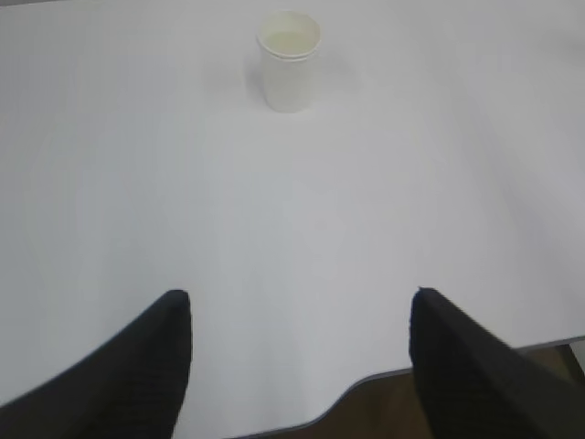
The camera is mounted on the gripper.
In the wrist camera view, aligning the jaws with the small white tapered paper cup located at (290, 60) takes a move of 0.7 cm to the left and 4.6 cm up.
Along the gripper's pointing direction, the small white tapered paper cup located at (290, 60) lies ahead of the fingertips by 34.9 cm.
